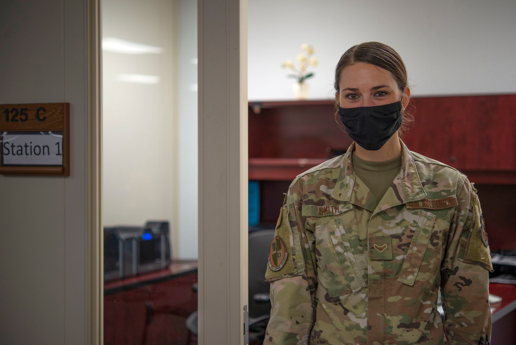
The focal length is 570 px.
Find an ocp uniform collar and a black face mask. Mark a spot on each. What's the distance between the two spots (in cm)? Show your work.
Ocp uniform collar: pixel (394, 192), depth ≈ 121.1 cm
Black face mask: pixel (371, 123), depth ≈ 120.0 cm
Difference in the image plane ≈ 15.4 cm
Depth difference = 121.1 - 120.0 = 1.1 cm
Straight-line distance = √(difference in the image plane² + depth difference²) = √(15.4² + 1.1²) = 15.4 cm
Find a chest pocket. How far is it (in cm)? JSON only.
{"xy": [336, 258], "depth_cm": 122.1}
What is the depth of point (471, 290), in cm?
116.9
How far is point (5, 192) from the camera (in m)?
1.571
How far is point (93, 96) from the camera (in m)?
1.480
